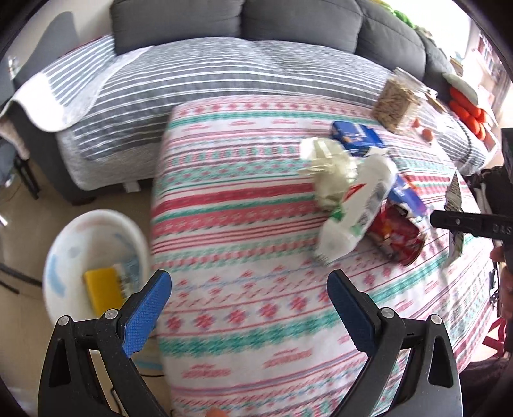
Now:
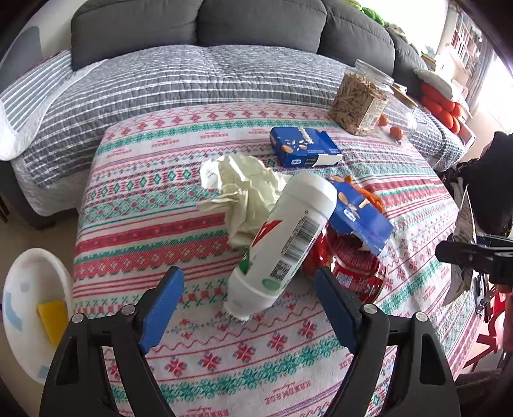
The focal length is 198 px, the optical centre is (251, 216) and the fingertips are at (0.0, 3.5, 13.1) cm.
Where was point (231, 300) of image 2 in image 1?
[325, 244]
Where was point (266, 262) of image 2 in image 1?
[353, 213]
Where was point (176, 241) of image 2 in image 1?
[267, 202]
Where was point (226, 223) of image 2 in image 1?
[313, 189]
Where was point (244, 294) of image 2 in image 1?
[337, 237]
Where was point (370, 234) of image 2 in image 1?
[412, 208]
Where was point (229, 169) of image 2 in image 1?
[317, 147]
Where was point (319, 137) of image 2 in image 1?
[368, 132]
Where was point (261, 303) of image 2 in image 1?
[348, 246]
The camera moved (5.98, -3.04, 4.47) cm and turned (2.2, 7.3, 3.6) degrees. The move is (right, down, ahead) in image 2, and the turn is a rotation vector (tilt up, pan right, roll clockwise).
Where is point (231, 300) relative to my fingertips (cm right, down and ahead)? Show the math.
Same point in image 1: (325, 244)
Lens distortion: too large to triangulate
Depth: about 12.8 cm
Right of the camera: about -1.3 cm
Down from the camera: about 5.8 cm
From the fingertips = (right, down, depth) - fingertips = (-1.3, 5.8, 12.8) - (0.0, 3.5, 13.1) = (-1.3, 2.3, -0.3) cm
Between the fingers? no
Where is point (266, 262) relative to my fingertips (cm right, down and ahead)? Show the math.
Same point in image 1: (353, 213)
Lens distortion: too large to triangulate
Depth: about 11.7 cm
Right of the camera = (x - centre x) * depth / focal length = (266 - 251) * 11.7 / 198 = 0.9 cm
Down from the camera = (y - centre y) * depth / focal length = (262 - 216) * 11.7 / 198 = 2.7 cm
From the fingertips = (right, down, depth) - fingertips = (0.9, 2.7, 11.7) - (0.0, 3.5, 13.1) = (0.9, -0.8, -1.4) cm
Between the fingers? maybe
